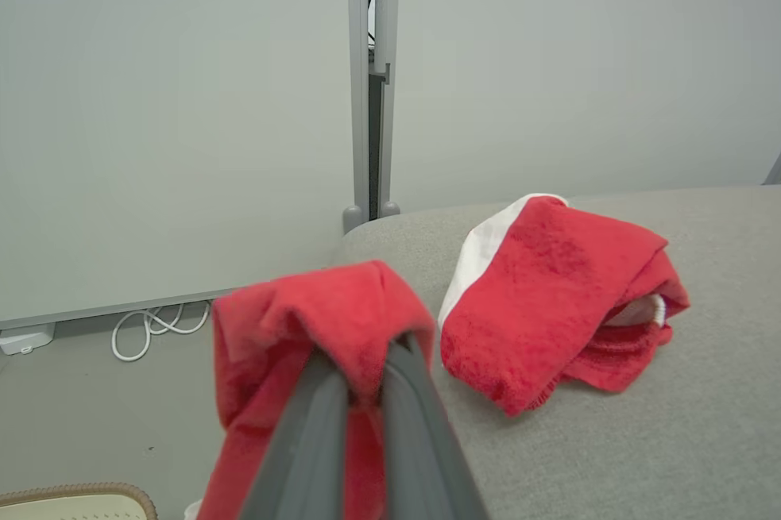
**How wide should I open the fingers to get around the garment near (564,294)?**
138 millimeters

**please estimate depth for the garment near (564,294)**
227 millimeters

